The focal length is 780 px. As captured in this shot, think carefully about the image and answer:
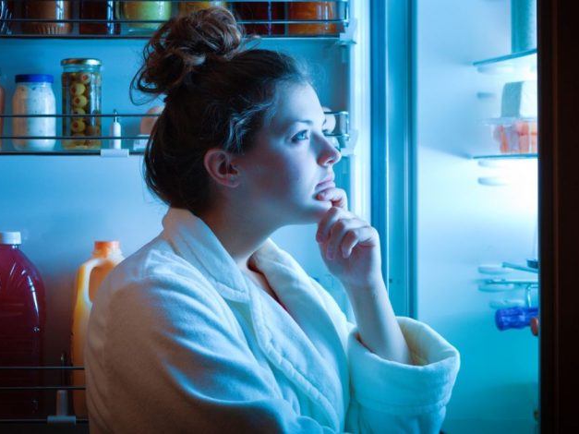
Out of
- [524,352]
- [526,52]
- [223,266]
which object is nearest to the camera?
[223,266]

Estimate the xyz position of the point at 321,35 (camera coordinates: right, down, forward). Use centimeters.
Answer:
(7, -40, 171)

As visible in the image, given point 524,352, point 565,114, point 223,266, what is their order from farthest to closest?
point 524,352, point 223,266, point 565,114

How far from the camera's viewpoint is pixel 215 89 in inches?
48.8

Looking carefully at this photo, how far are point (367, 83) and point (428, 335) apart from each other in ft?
2.25

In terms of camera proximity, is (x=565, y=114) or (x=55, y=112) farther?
(x=55, y=112)

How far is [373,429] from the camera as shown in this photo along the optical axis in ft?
4.39

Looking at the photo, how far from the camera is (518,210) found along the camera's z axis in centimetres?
178

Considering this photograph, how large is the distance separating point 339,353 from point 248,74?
1.64 ft

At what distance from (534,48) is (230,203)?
708 millimetres

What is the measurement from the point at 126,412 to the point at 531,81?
1076 millimetres

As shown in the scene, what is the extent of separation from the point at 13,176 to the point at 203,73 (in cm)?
82

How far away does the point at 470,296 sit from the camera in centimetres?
179

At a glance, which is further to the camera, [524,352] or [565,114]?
[524,352]

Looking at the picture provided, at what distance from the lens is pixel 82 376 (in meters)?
1.75

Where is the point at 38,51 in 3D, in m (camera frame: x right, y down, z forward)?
(-0.60, -0.40, 1.86)

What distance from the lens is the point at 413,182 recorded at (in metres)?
1.74

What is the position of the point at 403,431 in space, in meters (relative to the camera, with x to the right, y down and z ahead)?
(0.19, 0.36, 1.31)

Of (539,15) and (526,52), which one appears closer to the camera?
(539,15)

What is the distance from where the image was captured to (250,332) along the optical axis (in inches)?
48.3

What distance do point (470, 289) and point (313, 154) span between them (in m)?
0.72

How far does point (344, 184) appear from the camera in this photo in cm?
181

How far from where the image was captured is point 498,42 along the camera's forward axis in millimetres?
1756
